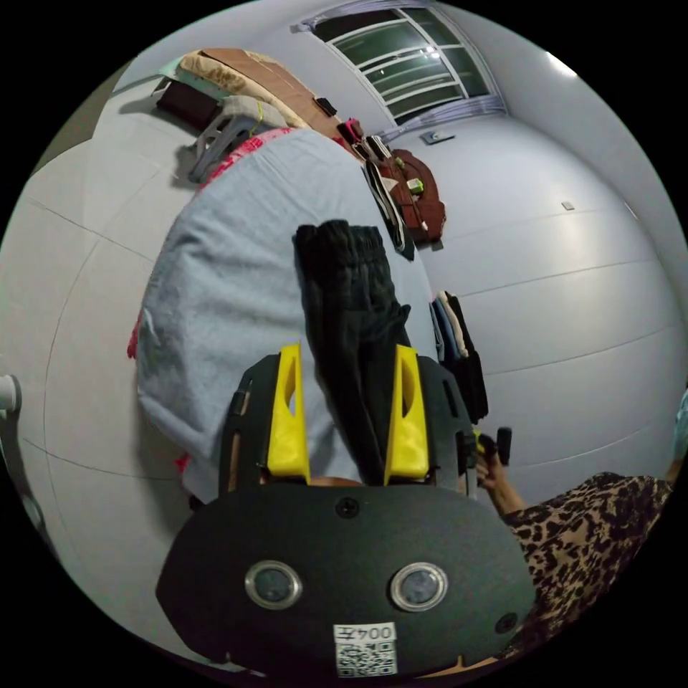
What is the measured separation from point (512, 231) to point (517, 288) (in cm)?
58.5

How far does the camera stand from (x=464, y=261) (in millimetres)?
1449

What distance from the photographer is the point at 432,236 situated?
5.178ft

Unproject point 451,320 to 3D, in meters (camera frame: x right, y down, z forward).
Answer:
(0.567, -0.168, 1.021)

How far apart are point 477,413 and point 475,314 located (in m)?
0.78

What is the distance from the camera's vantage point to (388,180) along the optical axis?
170.0 centimetres

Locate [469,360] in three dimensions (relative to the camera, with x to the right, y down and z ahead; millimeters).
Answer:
(631, 48, 950)

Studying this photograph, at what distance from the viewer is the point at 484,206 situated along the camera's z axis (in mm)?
1375

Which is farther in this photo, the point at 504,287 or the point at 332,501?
the point at 504,287

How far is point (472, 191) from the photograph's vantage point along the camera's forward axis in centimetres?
146.0

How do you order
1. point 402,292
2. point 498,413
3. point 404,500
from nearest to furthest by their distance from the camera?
point 404,500
point 402,292
point 498,413

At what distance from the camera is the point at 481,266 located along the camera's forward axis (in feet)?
4.45

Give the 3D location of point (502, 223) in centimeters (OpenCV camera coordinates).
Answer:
(137.1, -113.7, 126.4)

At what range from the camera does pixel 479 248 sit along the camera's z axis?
1380 millimetres

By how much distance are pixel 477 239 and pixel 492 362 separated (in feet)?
3.58

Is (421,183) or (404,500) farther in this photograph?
(421,183)

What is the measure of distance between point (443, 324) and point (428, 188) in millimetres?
1811

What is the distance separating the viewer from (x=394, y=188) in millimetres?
1701

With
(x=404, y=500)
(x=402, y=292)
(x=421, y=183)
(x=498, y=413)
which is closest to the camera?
(x=404, y=500)

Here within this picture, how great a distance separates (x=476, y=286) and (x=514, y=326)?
442 millimetres

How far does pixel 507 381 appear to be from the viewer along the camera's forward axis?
1103 mm

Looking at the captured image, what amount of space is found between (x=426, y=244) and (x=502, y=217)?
0.81 metres

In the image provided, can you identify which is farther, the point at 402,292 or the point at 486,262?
the point at 486,262
